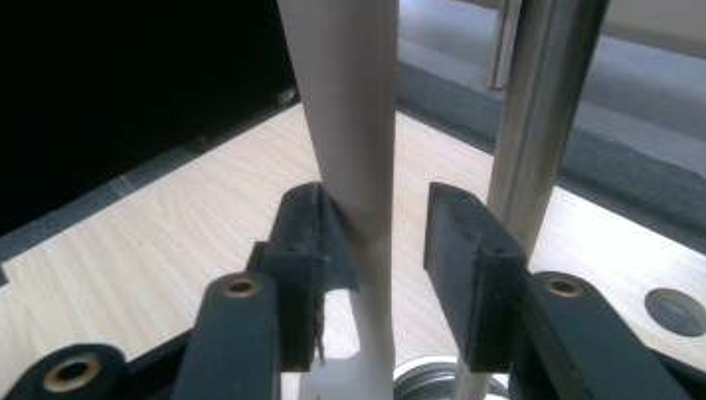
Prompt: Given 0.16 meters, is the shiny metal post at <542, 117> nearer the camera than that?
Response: yes

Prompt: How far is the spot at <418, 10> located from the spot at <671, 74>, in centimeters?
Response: Best guess: 130.5 centimeters.

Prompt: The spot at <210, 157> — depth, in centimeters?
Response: Around 60.6 centimeters.

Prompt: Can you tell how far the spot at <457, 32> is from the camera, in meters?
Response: 2.285 meters or so.

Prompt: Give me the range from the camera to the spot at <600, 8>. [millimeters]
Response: Estimated at 100 millimeters.

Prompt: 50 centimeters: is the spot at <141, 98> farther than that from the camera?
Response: yes

